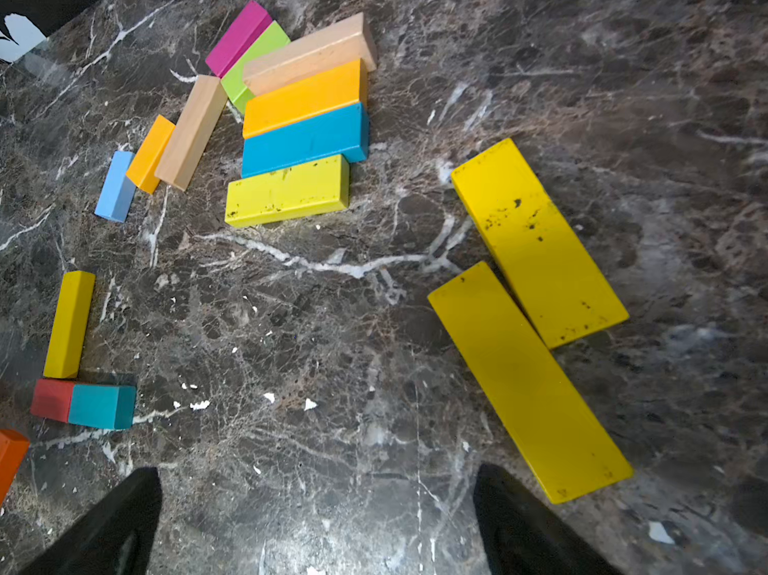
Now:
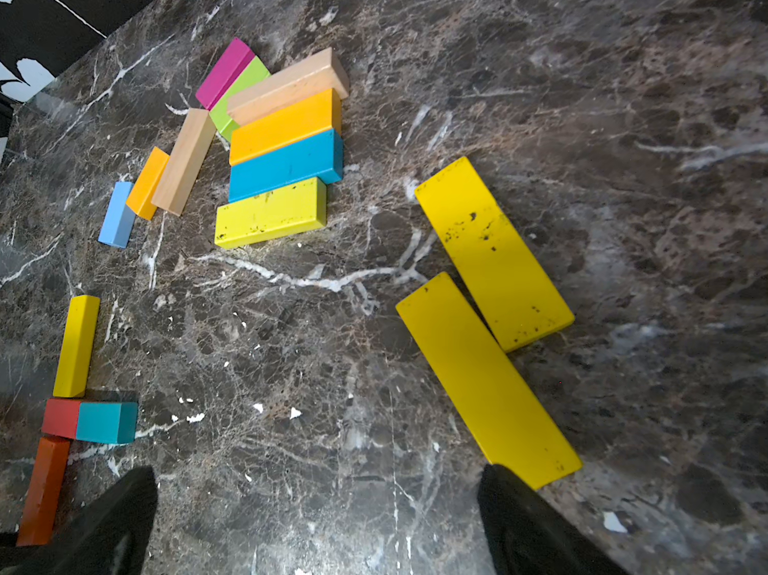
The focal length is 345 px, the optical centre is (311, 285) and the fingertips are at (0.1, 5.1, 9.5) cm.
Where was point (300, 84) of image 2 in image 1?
[325, 53]
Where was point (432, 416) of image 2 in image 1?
[461, 414]
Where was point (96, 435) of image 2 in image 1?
[90, 419]
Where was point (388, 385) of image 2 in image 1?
[413, 379]
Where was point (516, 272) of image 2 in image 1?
[565, 264]
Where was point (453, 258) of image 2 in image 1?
[492, 247]
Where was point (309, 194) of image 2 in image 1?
[332, 173]
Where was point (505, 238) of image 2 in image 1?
[553, 227]
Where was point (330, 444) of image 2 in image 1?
[348, 438]
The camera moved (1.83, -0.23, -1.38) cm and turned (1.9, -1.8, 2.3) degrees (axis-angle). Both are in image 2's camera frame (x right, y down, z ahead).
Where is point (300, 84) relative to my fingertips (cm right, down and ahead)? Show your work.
In image 1: (325, 53)
Lens distortion: small
With the camera's turn undone = (325, 53) rotated by (-1.9, 1.8, -2.3) degrees = (327, 68)
Parallax in x = 327 - 300 = 27 px
Pixels from centre = 327 - 311 = 16 px
Depth = (focal length · move right - pixels from centre · move ahead) / parallax = (345 · 1.83 - 16 · (-1.38)) / 27 = (631.35 - (-22.08)) / 27 = 653.43 / 27 = 24.2 cm
Right of the camera ≈ -0.8 cm
Down from the camera ≈ -13.1 cm
From the fingertips = (right, down, depth) - fingertips = (-0.8, -13.1, 24.2) - (0.1, 5.1, 9.5) = (-0.9, -18.2, 14.7) cm
Would closing now pinch that exact spot? no
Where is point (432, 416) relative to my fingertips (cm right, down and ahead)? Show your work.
In image 1: (461, 414)
Lens distortion: small
With the camera's turn undone = (461, 414) rotated by (-1.9, 1.8, -2.3) degrees = (482, 423)
Parallax in x = 482 - 432 = 50 px
Pixels from centre = 482 - 311 = 171 px
Depth = (focal length · move right - pixels from centre · move ahead) / parallax = (345 · 1.83 - 171 · (-1.38)) / 50 = (631.35 - (-235.98)) / 50 = 867.33 / 50 = 17.3 cm
Right of the camera ≈ 6.0 cm
Down from the camera ≈ 6.2 cm
From the fingertips = (right, down, depth) - fingertips = (6.0, 6.2, 17.3) - (0.1, 5.1, 9.5) = (5.9, 1.1, 7.8) cm
Would closing now pinch that exact spot? no
